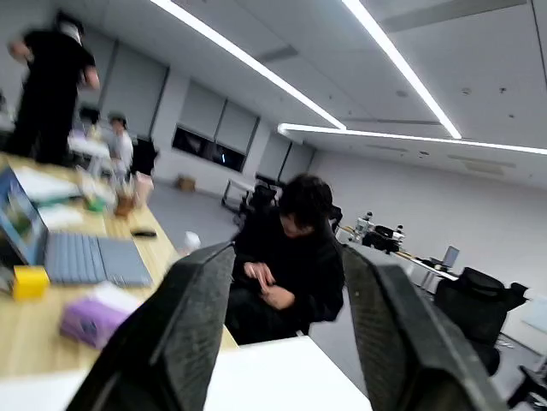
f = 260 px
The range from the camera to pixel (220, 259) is 85 millimeters.
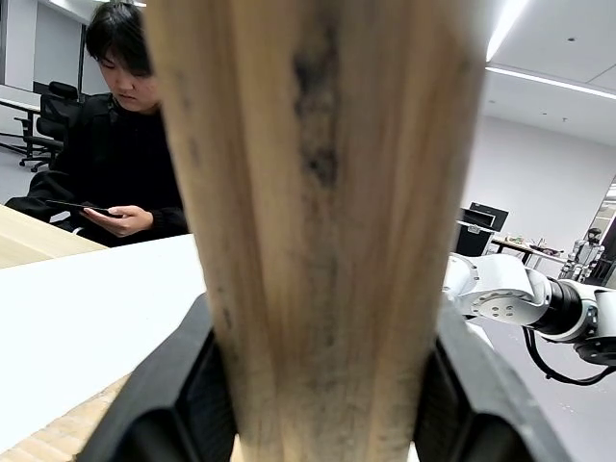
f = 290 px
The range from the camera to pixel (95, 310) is 353 millimeters.
